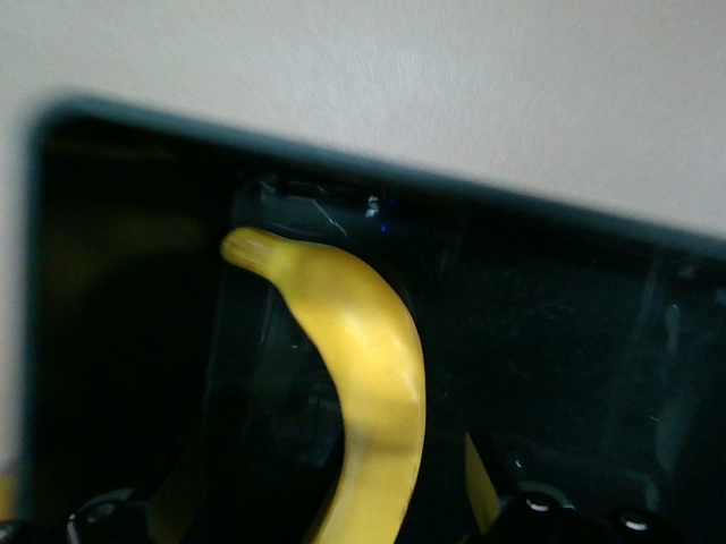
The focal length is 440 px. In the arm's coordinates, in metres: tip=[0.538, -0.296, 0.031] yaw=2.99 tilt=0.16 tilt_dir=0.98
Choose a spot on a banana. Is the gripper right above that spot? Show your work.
Banana: pixel (363, 374)
Spot straight below the gripper: (341, 429)
Offset right in the image ≈ 0.009 m
Offset up in the image ≈ 0.024 m
Image right, in the arm's axes = (cos(yaw), sin(yaw)) = (cos(2.99), sin(2.99)) = (-0.989, 0.151)
Image up, in the arm's axes = (-sin(yaw), cos(yaw)) = (-0.151, -0.989)
Move = offset right · image right + offset up · image up = 0.009 · (-0.989, 0.151) + 0.024 · (-0.151, -0.989) = (-0.013, -0.022) m
Target = tip + move = (0.538, -0.296) + (-0.013, -0.022) = (0.525, -0.318) m
Length of the move = √((-0.013)² + (-0.022)²) = 0.026 m
Lined up (within 0.02 m)? 0.026 ≥ 0.02, so no
